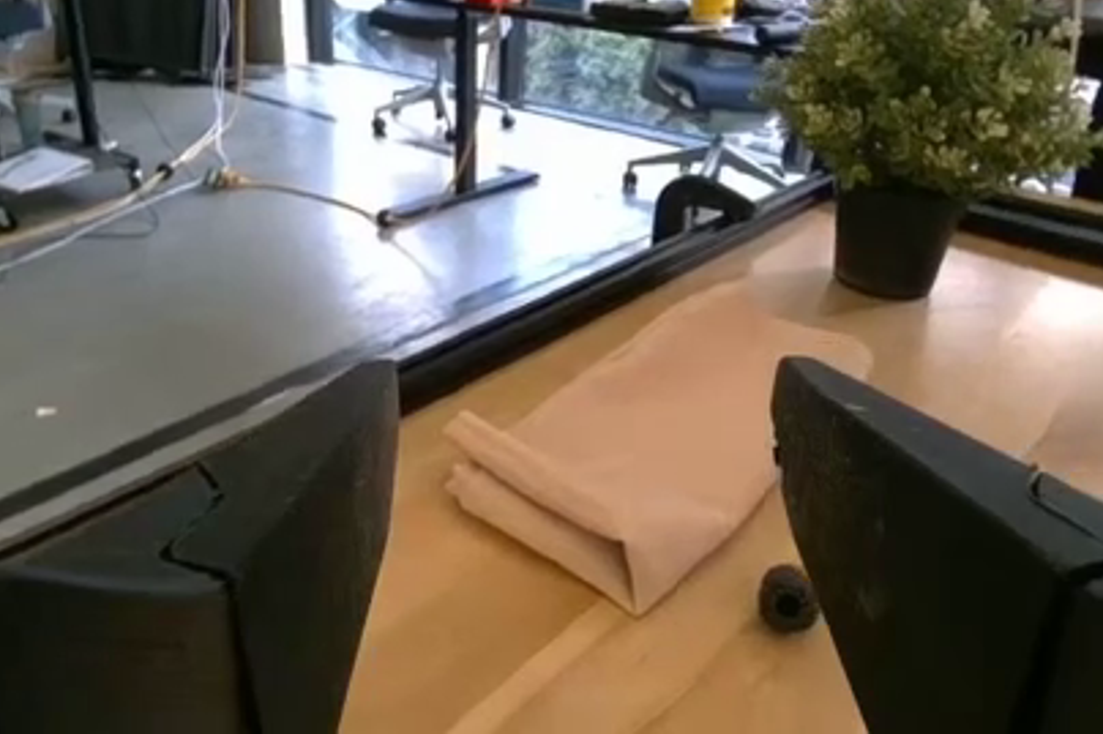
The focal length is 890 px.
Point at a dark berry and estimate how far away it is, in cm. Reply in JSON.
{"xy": [790, 598], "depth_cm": 32.1}
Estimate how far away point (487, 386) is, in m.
0.467
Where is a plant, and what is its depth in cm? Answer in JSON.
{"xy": [937, 96], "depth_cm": 51.6}
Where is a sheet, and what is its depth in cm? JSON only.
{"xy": [656, 451], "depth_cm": 40.7}
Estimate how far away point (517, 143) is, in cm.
385.0
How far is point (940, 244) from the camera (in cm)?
56.7
